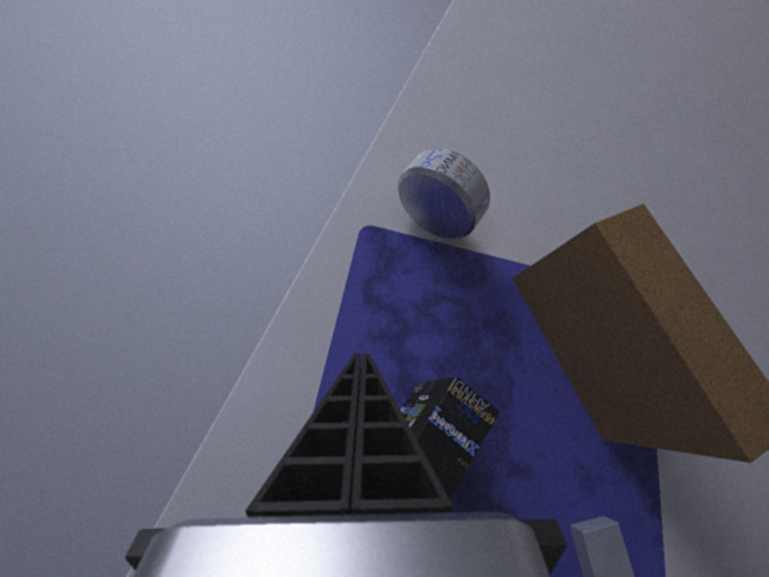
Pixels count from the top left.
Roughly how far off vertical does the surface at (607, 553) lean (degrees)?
Approximately 90°

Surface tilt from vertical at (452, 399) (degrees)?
Approximately 89°

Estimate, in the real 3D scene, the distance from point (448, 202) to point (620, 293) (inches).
Approximately 5.8 inches

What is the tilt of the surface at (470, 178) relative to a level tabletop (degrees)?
Approximately 19°

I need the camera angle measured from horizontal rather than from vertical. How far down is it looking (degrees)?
Approximately 70°

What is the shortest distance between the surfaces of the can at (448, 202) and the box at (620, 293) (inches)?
Approximately 2.5 inches

